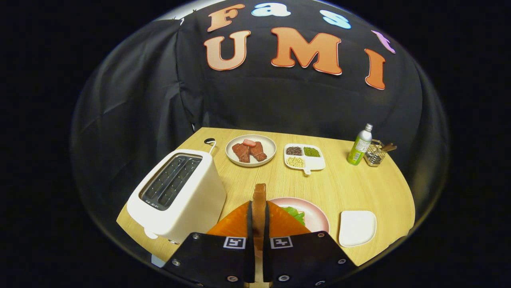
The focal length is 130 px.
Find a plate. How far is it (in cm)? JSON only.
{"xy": [266, 142], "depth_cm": 56.1}
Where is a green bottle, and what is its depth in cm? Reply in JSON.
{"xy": [364, 137], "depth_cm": 36.7}
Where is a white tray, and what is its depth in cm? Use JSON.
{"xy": [314, 162], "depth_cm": 45.1}
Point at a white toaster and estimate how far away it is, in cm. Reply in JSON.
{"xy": [176, 200], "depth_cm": 14.5}
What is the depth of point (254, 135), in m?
0.584
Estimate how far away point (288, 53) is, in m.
0.469
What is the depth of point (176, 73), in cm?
60.5
